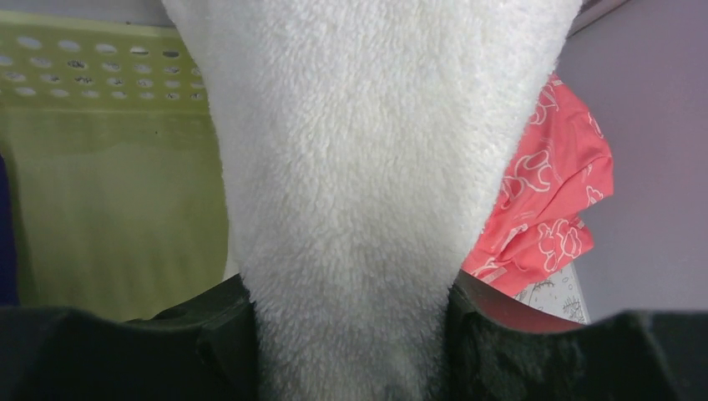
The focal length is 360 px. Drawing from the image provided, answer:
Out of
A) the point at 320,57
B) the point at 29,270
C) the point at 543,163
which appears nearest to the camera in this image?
the point at 320,57

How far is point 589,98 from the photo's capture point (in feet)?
1.418

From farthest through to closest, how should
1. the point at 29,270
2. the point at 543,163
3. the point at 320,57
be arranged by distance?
the point at 543,163
the point at 29,270
the point at 320,57

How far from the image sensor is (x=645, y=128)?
391mm

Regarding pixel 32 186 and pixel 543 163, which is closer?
pixel 32 186

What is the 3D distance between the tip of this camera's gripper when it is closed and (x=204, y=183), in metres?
0.155

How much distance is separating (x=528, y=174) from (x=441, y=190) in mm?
255

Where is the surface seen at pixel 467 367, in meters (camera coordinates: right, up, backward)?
(0.025, -0.036, -0.080)

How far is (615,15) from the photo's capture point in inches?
15.59

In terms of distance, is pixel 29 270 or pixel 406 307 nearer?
pixel 406 307

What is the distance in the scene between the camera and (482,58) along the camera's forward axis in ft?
0.238

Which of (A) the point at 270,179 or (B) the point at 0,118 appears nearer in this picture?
(A) the point at 270,179

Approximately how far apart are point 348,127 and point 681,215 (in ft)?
1.510

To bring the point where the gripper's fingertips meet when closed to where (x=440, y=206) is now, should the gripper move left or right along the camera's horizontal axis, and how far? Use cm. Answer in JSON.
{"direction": "right", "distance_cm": 1.9}

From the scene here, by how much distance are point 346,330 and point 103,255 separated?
0.688 feet

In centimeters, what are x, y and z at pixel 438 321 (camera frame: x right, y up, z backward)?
(2.0, -2.8, -8.7)

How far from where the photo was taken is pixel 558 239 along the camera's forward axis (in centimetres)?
34.0

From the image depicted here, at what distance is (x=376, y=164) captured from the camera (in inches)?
2.99

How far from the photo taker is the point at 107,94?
0.734ft

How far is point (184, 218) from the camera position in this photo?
24.6 centimetres

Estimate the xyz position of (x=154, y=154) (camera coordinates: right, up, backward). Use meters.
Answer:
(-0.138, 0.034, -0.243)

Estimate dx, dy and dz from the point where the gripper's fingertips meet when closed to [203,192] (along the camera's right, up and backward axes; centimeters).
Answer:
(-10.8, 2.6, -10.5)

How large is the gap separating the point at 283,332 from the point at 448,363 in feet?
0.146

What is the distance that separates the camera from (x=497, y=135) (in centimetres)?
7.7

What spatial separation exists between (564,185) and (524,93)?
284 mm

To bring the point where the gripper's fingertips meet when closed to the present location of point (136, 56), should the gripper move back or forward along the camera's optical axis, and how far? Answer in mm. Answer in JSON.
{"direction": "forward", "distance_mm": 50}
